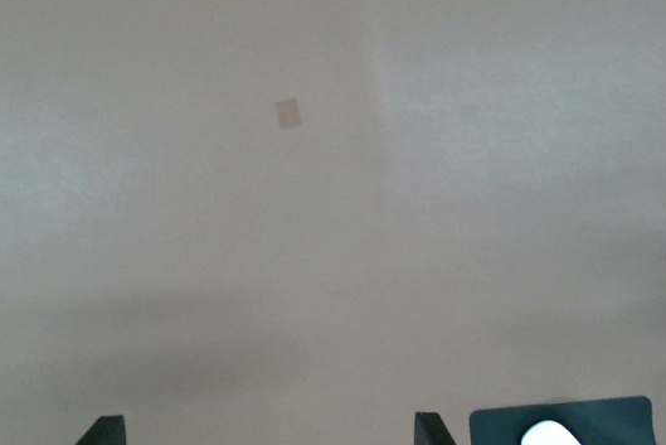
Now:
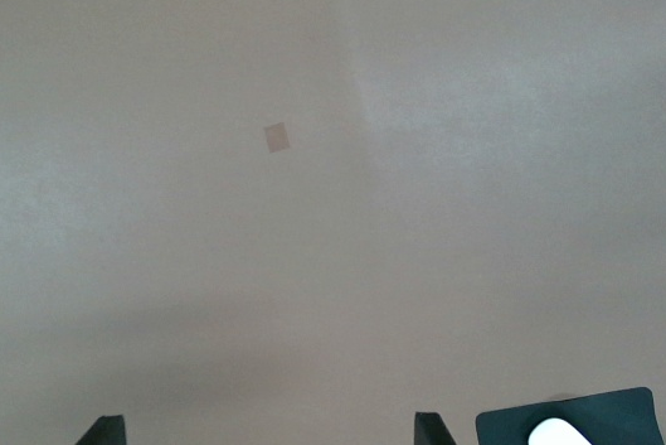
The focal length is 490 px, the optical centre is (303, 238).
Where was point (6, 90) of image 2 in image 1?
[14, 44]
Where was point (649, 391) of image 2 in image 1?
[647, 400]
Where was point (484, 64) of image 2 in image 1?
[506, 53]
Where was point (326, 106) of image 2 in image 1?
[341, 84]
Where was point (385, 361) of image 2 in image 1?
[382, 350]
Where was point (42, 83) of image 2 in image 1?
[51, 40]
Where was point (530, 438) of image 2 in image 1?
[523, 438]
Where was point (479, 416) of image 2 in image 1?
[472, 414]
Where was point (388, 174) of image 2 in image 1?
[399, 159]
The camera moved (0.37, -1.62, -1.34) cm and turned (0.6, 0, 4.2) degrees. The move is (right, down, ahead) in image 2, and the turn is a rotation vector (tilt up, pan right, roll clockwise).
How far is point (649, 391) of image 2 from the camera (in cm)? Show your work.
Match in image 1: (647, 400)
Lens distortion: small
Without the rotation = (647, 400) rotated by (-0.6, 0, -4.2) degrees = (659, 380)
Disparity in y = 380 - 391 = -11 px
Pixels from centre = 380 - 238 = 142 px
Depth = (focal length * move down - pixels from centre * move ahead) / disparity = (490 * (-1.62) - 142 * (-1.34)) / (-11) = (-793.8 - (-190.28)) / (-11) = -603.52 / (-11) = 54.9 cm
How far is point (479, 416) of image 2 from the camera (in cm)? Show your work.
Match in image 1: (472, 414)
Lens distortion: small
Without the rotation = (472, 414) rotated by (-0.6, 0, -4.2) degrees = (485, 407)
Disparity in y = 407 - 416 = -9 px, too small to triangulate
Estimated depth ≈ 56.6 cm
